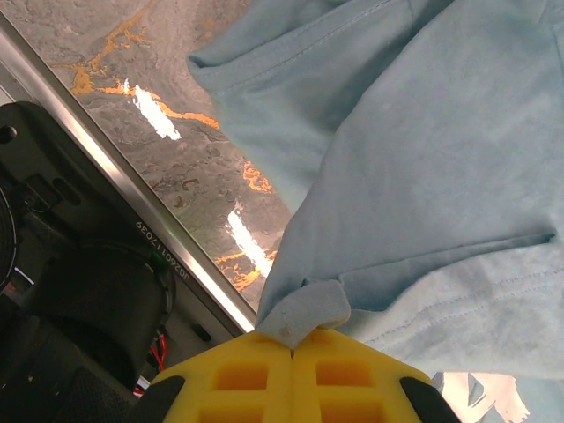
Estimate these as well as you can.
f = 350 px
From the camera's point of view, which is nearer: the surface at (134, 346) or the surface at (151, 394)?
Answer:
The surface at (151, 394)
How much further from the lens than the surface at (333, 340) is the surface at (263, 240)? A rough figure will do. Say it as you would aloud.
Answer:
One hundred twenty millimetres
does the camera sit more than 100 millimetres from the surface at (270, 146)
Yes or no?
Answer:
Yes
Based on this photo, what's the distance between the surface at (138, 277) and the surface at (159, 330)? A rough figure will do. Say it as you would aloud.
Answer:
Forty-two millimetres
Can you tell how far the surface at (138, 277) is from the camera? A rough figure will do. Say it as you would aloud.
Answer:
One hundred seventy-one millimetres
